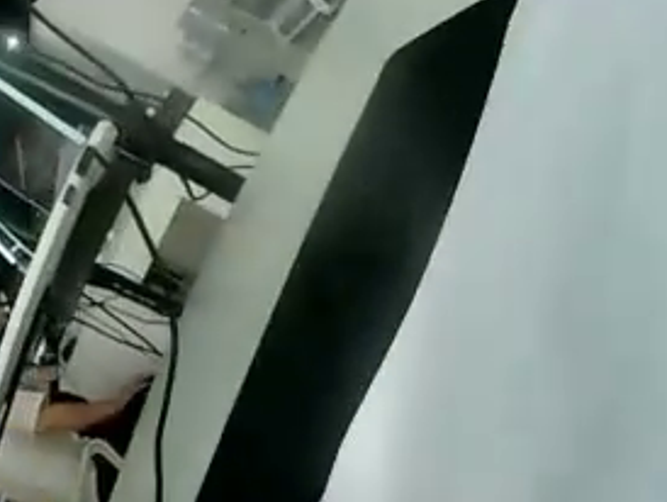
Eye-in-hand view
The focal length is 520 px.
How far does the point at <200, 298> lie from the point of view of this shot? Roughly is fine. 15 in
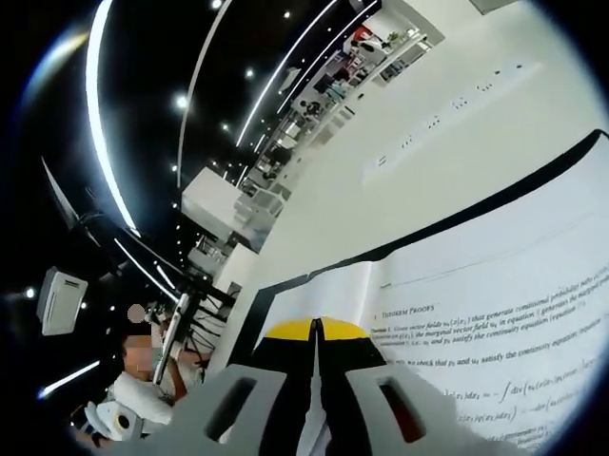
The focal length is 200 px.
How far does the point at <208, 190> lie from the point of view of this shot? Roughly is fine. 163 in
